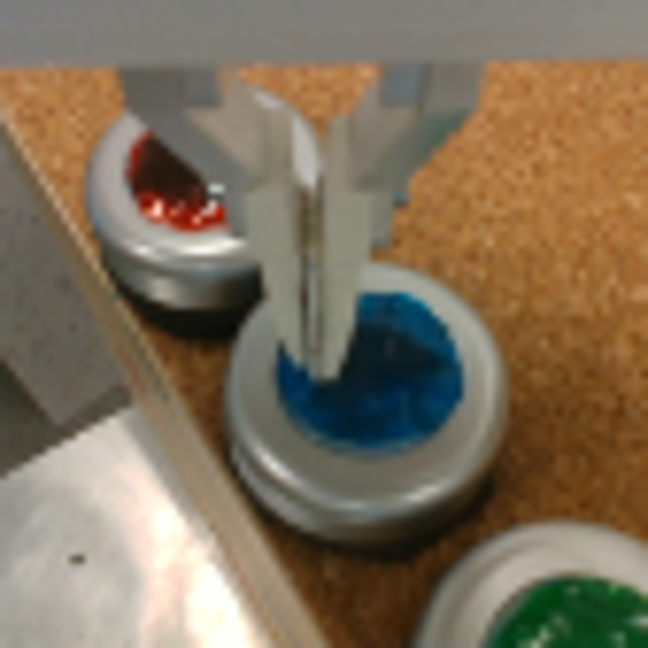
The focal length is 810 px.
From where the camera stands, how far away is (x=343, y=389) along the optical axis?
178 mm

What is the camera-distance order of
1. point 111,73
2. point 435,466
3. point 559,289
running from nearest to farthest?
1. point 435,466
2. point 559,289
3. point 111,73

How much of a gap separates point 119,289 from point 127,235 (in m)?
0.034

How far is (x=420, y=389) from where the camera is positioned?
0.178m

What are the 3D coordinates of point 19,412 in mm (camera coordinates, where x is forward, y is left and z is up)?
(1492, 570, -162)

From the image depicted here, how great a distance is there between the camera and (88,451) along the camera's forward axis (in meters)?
0.653

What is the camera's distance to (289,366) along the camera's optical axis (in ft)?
0.597

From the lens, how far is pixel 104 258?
0.236 meters

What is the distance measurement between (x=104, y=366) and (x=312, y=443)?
1.336m

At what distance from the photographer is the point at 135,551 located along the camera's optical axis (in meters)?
0.611

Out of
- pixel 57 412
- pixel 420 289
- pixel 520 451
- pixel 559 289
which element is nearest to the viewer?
pixel 420 289

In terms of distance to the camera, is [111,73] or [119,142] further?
[111,73]

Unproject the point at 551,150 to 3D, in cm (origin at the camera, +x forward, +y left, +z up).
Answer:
(27.0, -7.3, 5.8)

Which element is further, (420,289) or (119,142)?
(119,142)

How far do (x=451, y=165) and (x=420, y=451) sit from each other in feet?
0.403

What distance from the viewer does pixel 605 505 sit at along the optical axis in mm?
209

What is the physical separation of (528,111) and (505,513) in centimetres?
14.2

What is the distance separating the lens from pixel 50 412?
1425 millimetres

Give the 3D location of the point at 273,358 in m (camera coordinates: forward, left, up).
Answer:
(0.188, 0.013, -0.008)

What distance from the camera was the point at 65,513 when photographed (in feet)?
2.057

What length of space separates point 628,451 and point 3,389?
147.1cm

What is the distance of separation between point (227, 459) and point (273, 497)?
3.4 cm

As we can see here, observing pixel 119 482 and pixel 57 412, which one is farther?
pixel 57 412
